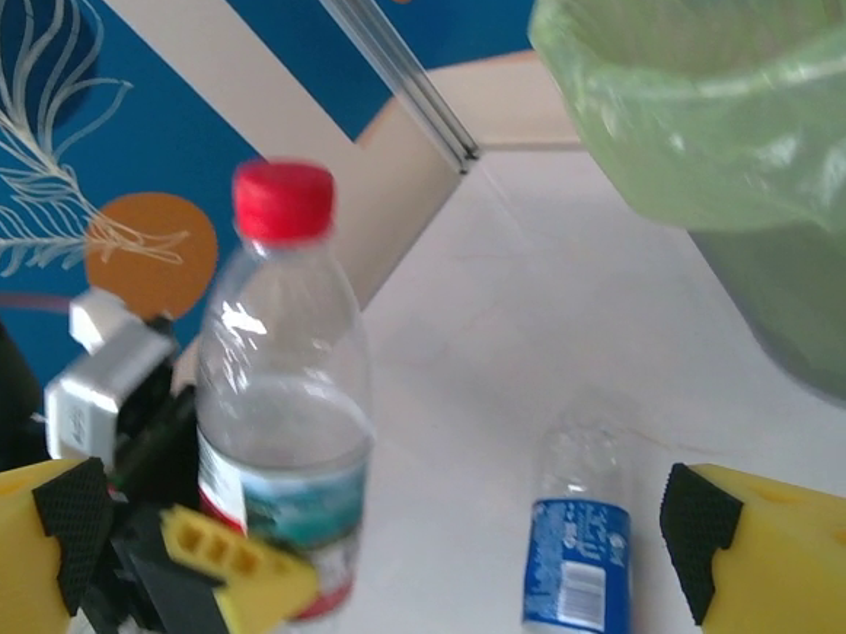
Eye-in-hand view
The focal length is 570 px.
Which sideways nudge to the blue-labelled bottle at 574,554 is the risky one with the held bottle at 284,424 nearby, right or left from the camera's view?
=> left
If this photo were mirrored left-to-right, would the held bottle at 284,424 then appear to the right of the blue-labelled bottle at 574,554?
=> yes
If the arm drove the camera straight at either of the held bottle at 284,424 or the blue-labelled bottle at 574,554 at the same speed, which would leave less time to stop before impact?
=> the held bottle
